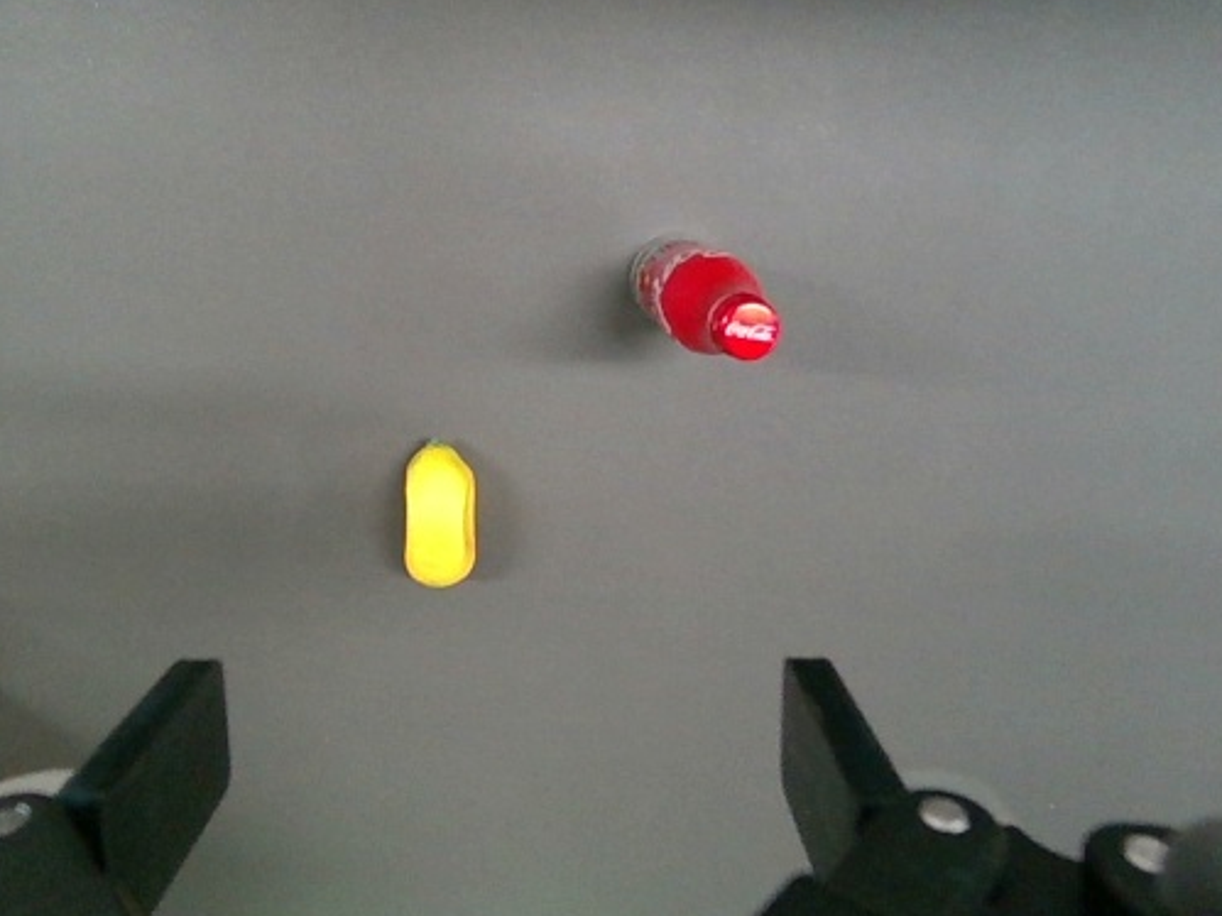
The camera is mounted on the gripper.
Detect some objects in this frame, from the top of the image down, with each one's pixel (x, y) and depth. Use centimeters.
1. red soda bottle: [711, 302]; 45.7 cm
2. yellow plastic object: [439, 520]; 57.4 cm

